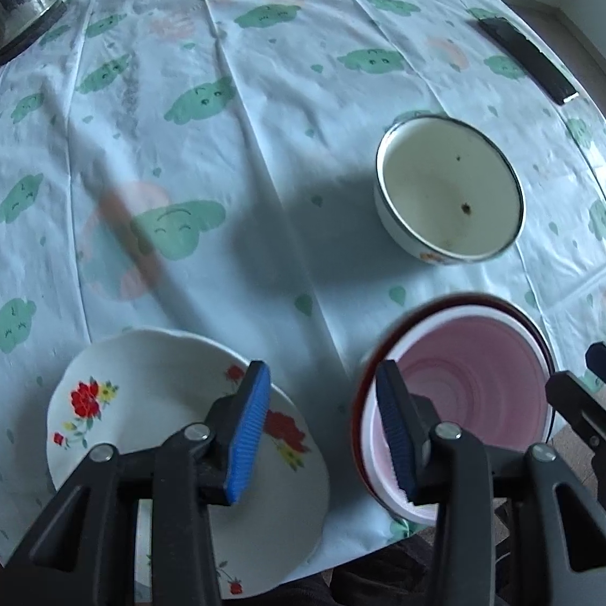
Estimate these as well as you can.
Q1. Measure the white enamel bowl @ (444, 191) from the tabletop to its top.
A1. Roughly 0.046 m.

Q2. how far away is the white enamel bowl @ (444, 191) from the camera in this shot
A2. Roughly 0.235 m.

